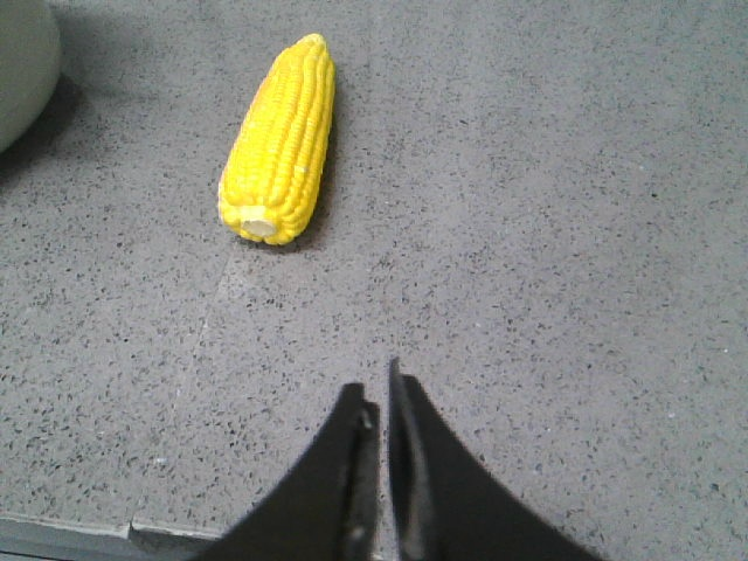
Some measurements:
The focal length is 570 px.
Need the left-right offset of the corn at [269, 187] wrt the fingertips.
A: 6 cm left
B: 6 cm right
A
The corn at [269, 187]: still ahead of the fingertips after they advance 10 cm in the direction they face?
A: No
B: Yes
B
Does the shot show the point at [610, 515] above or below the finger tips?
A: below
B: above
A
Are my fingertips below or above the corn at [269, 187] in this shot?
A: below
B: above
A
